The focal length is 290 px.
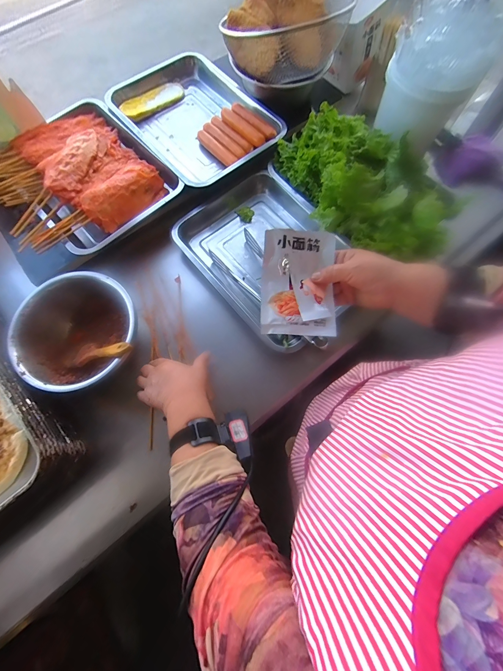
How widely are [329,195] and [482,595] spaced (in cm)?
55.4

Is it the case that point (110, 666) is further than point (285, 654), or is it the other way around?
point (110, 666)

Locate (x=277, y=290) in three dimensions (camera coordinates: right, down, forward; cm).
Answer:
(3.5, -6.1, 39.6)

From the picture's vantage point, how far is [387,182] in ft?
1.887

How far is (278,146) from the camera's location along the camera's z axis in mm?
589

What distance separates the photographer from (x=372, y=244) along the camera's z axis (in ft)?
1.729

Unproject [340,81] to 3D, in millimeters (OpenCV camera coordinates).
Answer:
(219, -626, 714)

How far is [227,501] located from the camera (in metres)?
0.309

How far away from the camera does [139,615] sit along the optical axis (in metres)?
1.111

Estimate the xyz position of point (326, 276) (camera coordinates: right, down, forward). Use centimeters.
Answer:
(9.8, -7.8, 38.2)

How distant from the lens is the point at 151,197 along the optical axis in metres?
0.583

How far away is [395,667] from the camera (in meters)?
0.136

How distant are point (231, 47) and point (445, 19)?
1.238 feet

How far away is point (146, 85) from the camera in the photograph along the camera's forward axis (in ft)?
2.244

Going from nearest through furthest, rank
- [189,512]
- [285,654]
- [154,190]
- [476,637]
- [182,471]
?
[476,637] → [285,654] → [189,512] → [182,471] → [154,190]

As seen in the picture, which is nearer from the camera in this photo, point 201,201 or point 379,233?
point 379,233

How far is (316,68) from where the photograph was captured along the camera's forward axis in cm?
58.0

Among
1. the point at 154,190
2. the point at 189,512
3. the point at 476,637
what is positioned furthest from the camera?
the point at 154,190

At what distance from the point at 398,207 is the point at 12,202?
2.389 feet

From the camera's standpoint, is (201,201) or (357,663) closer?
(357,663)

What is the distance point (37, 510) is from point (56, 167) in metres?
0.596

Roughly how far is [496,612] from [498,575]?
15 millimetres

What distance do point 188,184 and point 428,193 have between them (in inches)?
18.81
